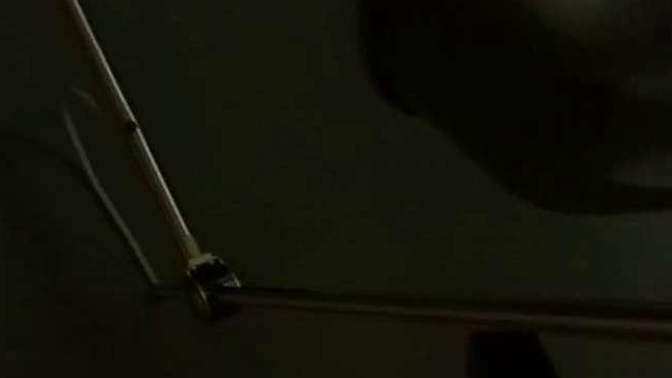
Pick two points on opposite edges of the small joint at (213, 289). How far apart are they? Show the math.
Actual span: about 5.8 cm
Edge pixels: (202, 254), (223, 317)
Span in the image = sqrt((223 - 202)^2 + (317 - 254)^2) = 66 px
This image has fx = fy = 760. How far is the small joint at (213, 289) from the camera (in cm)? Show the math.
Depth = focal length * actual span / span in the image = 760 * 5.8 / 66 = 66.8 cm
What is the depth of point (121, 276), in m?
0.822
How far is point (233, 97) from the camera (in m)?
0.864
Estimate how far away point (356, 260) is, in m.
0.869
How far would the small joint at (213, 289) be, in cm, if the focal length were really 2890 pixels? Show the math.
Depth = focal length * actual span / span in the image = 2890 * 5.8 / 66 = 254.0 cm
